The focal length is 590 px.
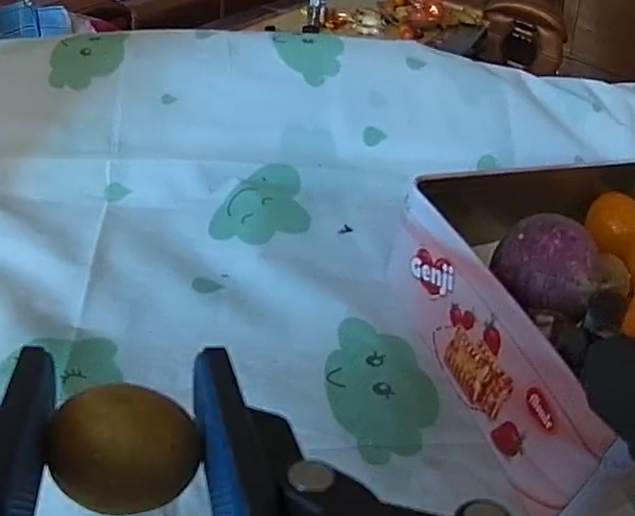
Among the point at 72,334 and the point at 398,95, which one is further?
the point at 398,95

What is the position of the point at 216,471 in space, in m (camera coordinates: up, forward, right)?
(-0.036, 0.093, -0.015)

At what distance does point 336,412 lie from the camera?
20.4 centimetres

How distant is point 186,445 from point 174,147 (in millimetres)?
236

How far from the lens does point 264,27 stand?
177.5 centimetres

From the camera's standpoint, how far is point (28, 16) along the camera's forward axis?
50.50 inches

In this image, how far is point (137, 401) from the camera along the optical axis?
10.1 centimetres

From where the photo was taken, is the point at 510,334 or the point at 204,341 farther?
the point at 204,341

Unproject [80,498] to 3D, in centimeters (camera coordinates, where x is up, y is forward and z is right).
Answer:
(-4.5, 9.4, -4.0)

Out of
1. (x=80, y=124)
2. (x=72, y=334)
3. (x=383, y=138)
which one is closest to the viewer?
(x=72, y=334)

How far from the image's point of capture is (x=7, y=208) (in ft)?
0.863

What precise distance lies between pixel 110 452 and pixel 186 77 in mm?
269

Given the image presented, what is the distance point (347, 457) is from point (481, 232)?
150 millimetres

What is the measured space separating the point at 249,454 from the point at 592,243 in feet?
0.634

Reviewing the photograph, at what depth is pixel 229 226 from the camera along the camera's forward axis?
11.18 inches

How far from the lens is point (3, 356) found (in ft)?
0.628

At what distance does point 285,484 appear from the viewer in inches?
3.28
